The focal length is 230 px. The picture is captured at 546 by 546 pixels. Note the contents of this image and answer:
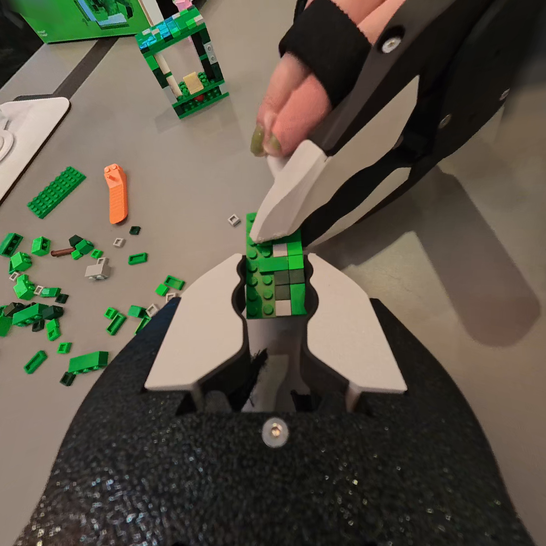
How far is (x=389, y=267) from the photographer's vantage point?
157 mm

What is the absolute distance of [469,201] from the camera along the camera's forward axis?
0.164 m

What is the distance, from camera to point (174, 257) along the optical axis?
0.639ft

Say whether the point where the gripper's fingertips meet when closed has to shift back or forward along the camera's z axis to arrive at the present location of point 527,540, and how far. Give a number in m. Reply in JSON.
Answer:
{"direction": "back", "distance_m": 0.104}

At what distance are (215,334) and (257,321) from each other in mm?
85

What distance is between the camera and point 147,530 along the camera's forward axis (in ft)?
0.123

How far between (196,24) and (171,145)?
10.4 centimetres

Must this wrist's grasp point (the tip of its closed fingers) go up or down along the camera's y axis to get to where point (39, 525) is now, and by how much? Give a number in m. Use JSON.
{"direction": "down", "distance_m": 0.054}

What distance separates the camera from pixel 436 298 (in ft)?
0.473

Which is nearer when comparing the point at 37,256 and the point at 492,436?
the point at 492,436

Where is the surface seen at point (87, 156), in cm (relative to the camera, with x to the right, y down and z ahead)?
(-22.2, -13.9, 27.5)

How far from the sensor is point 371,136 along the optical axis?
0.307 feet

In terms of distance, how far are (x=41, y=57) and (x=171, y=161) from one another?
1.483 feet

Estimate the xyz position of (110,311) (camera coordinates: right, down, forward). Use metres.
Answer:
(-0.132, 0.031, 0.185)

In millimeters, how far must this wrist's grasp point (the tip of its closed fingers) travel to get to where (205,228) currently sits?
88

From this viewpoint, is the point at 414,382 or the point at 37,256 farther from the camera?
the point at 37,256

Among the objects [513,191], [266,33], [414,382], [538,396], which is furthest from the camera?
[266,33]

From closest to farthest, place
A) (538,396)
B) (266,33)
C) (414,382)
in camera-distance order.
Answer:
(414,382) → (538,396) → (266,33)

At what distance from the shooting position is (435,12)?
0.225 feet

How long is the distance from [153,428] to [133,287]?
0.547 ft

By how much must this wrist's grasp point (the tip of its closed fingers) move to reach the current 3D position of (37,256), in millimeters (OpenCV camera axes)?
(-233, -7, 82)

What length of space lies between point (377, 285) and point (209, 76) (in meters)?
0.280

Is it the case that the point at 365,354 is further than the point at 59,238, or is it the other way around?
the point at 59,238

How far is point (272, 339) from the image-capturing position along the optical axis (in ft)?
0.506

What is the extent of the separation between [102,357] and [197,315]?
0.444 ft

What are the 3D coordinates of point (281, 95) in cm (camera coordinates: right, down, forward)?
(0.4, -7.5, 9.7)

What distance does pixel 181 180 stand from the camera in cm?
22.9
